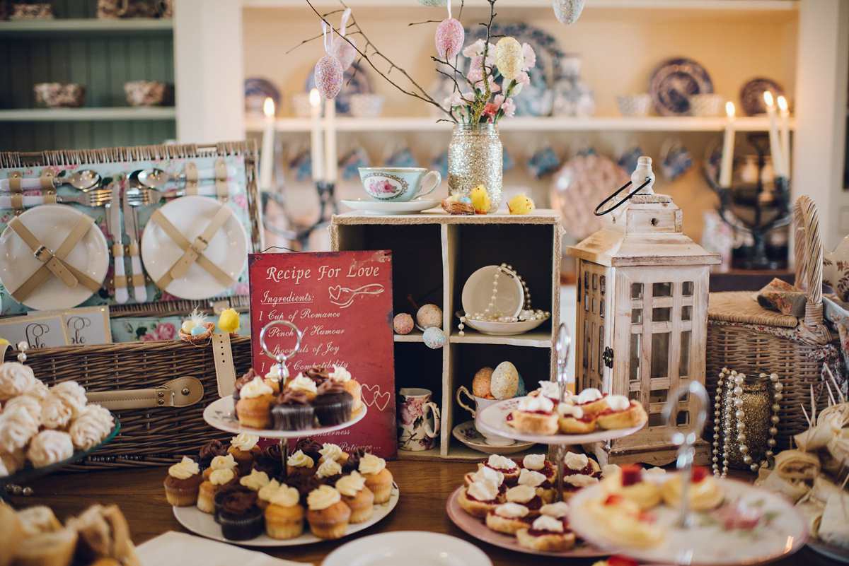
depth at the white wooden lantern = 112.7 cm
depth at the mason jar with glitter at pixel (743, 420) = 113.1 cm
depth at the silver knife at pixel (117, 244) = 142.0 cm
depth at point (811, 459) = 98.2 cm
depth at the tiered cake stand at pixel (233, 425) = 96.2 cm
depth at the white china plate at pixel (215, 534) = 98.2 cm
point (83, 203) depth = 141.2 cm
